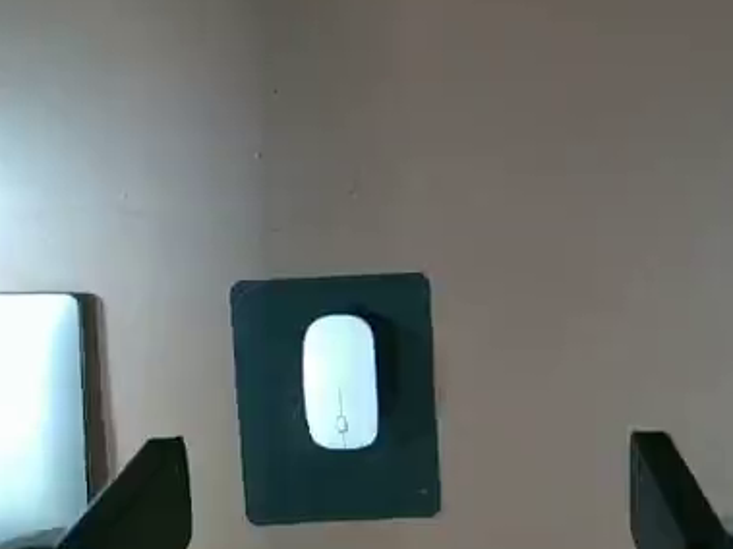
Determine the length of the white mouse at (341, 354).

10.7 centimeters.

